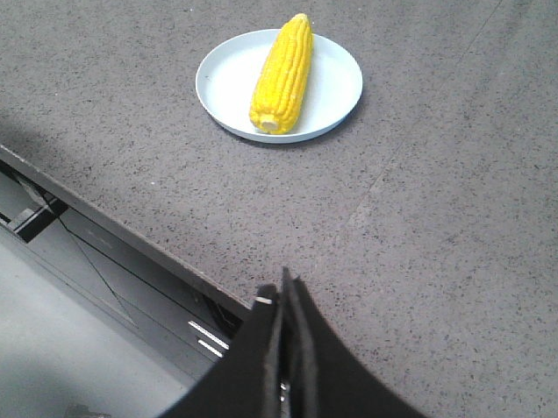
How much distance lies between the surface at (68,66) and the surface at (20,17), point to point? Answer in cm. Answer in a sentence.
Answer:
The estimated distance from the surface at (20,17) to the surface at (68,66) is 14.0 cm.
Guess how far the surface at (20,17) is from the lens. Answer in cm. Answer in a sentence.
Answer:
The distance between the lens and the surface at (20,17) is 57.4 cm.
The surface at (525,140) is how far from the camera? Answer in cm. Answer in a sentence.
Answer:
Seen from the camera, the surface at (525,140) lies at a depth of 44.7 cm.
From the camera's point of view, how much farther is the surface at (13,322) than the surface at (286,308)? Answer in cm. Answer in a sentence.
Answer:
The surface at (13,322) is farther from the camera than the surface at (286,308) by 112.7 cm.
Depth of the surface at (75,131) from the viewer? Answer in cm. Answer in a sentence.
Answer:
In camera coordinates, the surface at (75,131) has a depth of 45.3 cm.
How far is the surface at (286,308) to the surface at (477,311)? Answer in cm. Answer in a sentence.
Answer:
Going straight from the surface at (286,308) to the surface at (477,311) covers 29.3 cm.
